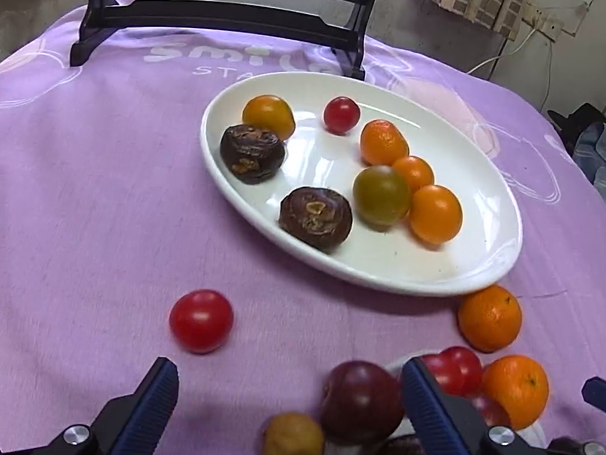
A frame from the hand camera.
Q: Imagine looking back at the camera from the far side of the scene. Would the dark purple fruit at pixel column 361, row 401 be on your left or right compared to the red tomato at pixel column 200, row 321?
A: left
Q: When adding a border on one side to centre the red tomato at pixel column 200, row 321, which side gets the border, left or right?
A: left
